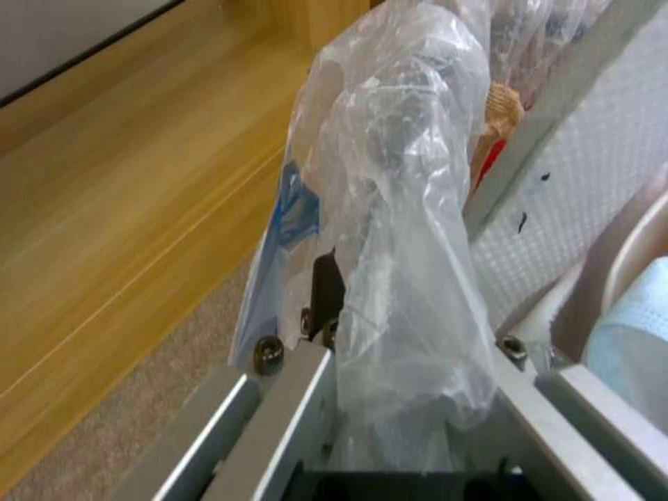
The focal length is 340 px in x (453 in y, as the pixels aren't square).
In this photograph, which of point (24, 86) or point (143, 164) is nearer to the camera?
point (143, 164)

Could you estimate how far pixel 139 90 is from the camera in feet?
1.641

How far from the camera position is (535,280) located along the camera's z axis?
0.138 meters

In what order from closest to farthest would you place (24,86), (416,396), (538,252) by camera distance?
(416,396), (538,252), (24,86)

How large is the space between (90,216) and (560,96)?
45.5cm

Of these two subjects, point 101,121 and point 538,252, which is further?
point 101,121

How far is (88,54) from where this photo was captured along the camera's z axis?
0.627 meters

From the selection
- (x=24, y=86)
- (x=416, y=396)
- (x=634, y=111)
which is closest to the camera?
(x=416, y=396)

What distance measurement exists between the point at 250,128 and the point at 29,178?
0.932ft

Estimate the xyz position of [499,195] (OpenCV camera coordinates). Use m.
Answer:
(0.056, -0.014, 0.114)

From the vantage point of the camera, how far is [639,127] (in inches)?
4.32

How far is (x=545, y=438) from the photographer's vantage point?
0.067 metres

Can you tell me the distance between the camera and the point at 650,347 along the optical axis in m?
0.102

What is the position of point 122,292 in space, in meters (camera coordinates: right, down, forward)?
(-0.215, 0.031, 0.347)

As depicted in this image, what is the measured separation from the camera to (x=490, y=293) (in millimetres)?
134

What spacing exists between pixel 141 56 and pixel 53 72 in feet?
0.654

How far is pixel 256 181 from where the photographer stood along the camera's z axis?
0.413 m

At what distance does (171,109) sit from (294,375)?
1.556 feet

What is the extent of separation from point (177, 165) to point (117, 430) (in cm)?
23.5

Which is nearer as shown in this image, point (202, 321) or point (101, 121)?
point (202, 321)

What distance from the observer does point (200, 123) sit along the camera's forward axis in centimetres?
45.5

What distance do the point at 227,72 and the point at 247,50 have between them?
48mm

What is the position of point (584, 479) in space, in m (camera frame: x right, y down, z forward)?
(0.045, 0.030, 0.060)
